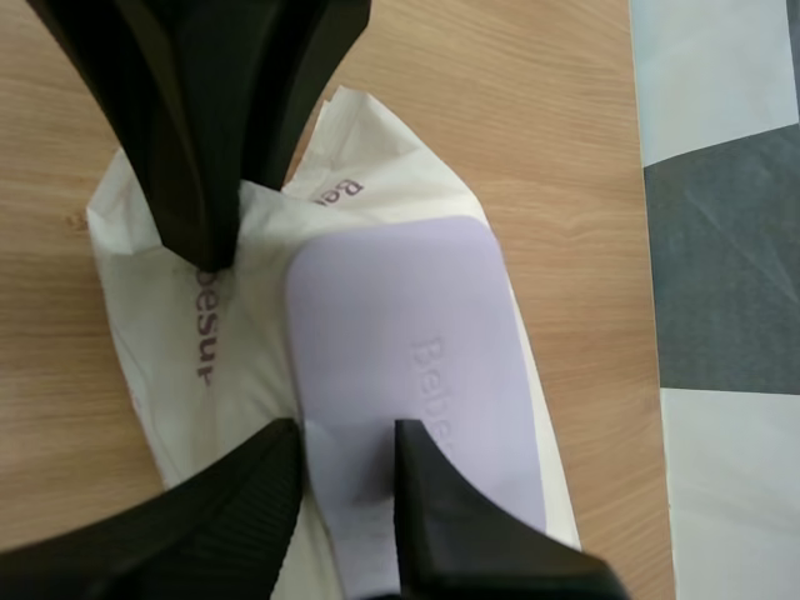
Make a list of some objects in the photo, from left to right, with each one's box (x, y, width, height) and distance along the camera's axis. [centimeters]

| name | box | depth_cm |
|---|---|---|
| lavender plastic case | [286, 218, 259, 380] | 12.5 |
| grey white checkered cloth | [632, 0, 168, 600] | 30.5 |

